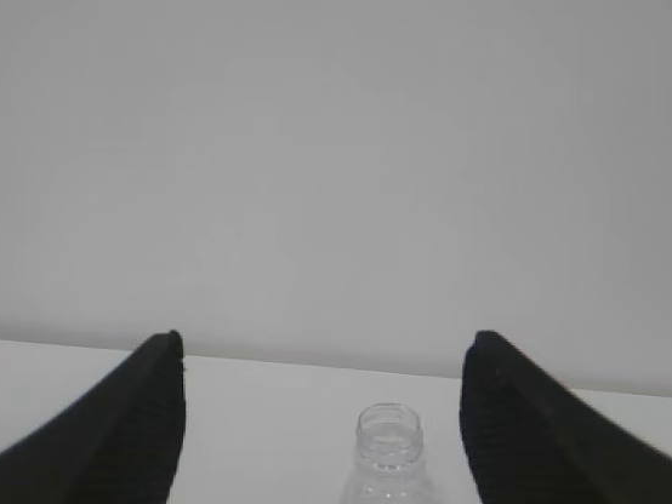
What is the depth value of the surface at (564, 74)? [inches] ~17.3 in.
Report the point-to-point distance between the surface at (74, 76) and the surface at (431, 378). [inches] ~17.1 in.
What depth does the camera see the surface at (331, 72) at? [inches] ~18.7 in.
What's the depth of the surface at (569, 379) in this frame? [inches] ~22.7 in.
